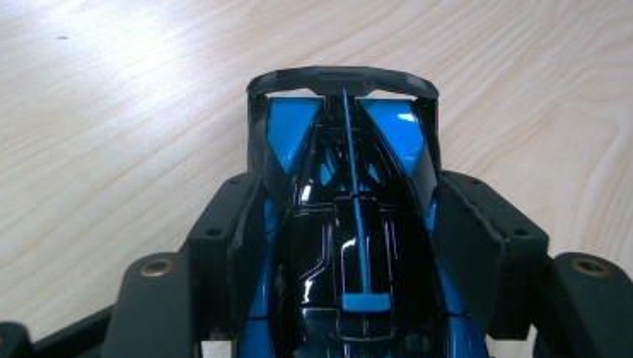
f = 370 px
### distance camera the blue toy car at pixel (347, 254)
Give it in cm. Answer in a sentence.
The estimated depth of the blue toy car at pixel (347, 254) from the camera is 8.0 centimetres.

### Is point (260, 89) at a shallower depth than point (468, 21)? True or false?
True

### Tell me how far into the scene point (75, 67) sits, measured from the camera. Give it in cm. Answer in a sentence.
Relative to the camera, point (75, 67) sits at a depth of 17.8 centimetres.

### I'd like to know which is nearer the camera: point (575, 23) or point (29, 149). Answer in a sentence.
Of point (575, 23) and point (29, 149), the camera is closer to point (29, 149).

### What's the camera's distance to point (159, 118)? Give it in cm. Answer in a sentence.
The camera is separated from point (159, 118) by 16.2 centimetres.

### Distance of point (152, 14) from the lens? Give it in cm. Answer in a sentence.
The camera is separated from point (152, 14) by 20.9 centimetres.

